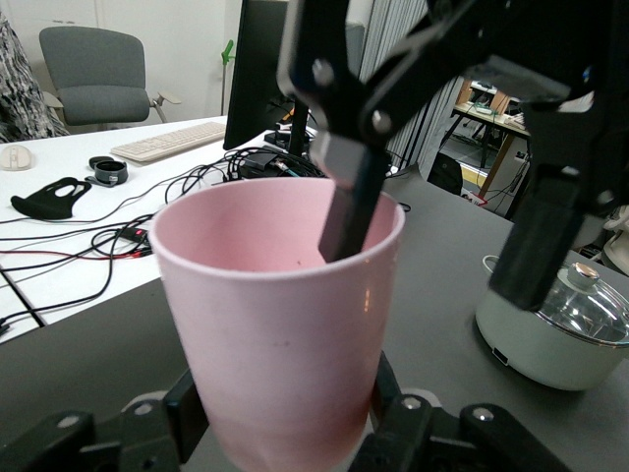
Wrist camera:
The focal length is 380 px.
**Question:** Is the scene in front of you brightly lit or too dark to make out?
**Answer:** Brightly lit

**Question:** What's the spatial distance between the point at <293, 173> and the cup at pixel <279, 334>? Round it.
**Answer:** 39 inches

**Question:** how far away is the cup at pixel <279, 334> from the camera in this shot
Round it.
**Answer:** 3 inches

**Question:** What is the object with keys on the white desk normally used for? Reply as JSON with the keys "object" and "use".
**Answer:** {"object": "keyboard", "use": "typing text and commands into a computer"}

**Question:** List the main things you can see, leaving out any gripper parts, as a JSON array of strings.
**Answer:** ["pink cup", "pot with a clear lid", "office chair", "keyboard", "computer mouse", "monitor", "tangled cables", "white desk", "dark grey tabletop"]

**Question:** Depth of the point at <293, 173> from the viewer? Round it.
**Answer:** 42 inches

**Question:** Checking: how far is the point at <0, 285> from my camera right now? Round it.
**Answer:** 24 inches

